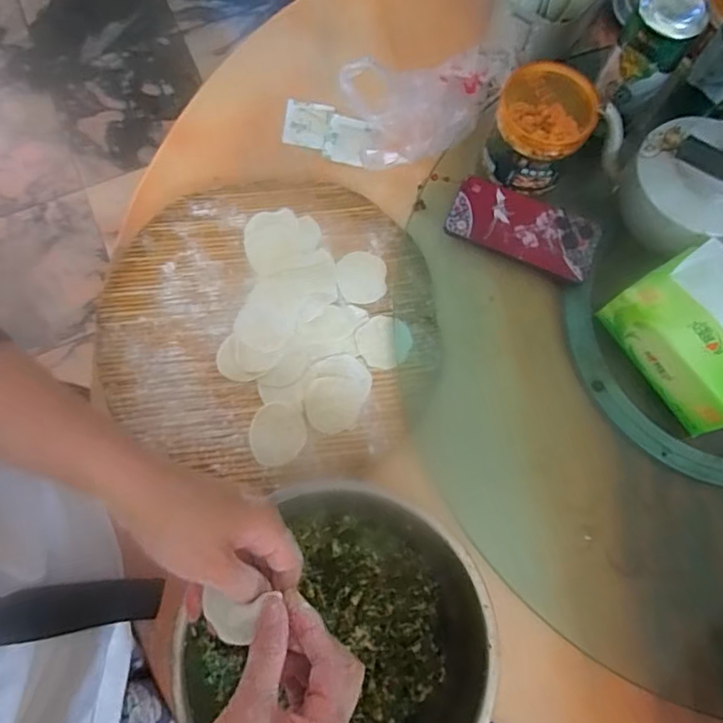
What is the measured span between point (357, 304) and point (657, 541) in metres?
0.38

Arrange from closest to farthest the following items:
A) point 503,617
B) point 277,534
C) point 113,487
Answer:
point 113,487, point 277,534, point 503,617

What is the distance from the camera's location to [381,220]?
24.77 inches

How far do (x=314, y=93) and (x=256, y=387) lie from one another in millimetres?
381

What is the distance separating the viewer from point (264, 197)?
635mm

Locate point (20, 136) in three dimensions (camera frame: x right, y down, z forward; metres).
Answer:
(-0.923, -0.608, 1.486)

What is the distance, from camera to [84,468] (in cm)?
31.0

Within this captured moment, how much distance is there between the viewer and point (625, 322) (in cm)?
53.5

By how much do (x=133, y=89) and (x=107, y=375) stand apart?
1.29 meters

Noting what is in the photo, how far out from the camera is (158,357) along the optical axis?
1.886 ft

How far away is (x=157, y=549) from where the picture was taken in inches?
12.39

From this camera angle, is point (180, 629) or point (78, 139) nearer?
point (180, 629)

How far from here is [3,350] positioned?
0.30m

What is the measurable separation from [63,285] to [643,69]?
4.376 ft

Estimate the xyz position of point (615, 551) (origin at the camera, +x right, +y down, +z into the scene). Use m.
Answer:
(0.248, 0.185, 0.533)

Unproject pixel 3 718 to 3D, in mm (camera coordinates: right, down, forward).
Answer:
(-195, 195, 302)

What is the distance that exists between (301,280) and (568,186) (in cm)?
37.8

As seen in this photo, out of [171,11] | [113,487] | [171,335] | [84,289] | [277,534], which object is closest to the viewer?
[113,487]

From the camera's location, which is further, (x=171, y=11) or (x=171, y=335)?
(x=171, y=11)

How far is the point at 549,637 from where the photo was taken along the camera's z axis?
0.52m

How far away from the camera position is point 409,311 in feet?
1.95

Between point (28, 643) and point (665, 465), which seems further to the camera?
point (665, 465)

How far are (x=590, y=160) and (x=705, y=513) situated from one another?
451 mm
